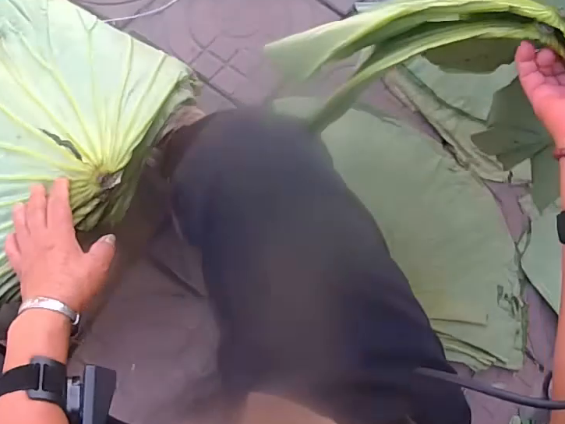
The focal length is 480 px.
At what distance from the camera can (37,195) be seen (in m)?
0.44

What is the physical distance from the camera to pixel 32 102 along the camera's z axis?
48.6cm

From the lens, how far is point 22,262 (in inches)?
15.68

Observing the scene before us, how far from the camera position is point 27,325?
0.34 metres

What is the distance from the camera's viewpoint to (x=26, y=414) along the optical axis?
28.6 cm

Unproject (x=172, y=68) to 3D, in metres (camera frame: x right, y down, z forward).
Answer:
(-0.127, -0.175, 0.546)

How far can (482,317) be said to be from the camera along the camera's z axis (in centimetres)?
80.5

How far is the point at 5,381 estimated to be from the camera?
1.004 ft

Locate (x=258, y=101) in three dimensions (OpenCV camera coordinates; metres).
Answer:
(-0.041, -0.198, 0.838)

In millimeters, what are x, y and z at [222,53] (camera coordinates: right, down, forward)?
(-107, -302, 864)

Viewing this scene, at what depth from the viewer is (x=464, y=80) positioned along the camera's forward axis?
88.6cm

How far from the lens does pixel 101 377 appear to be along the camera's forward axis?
35.7cm
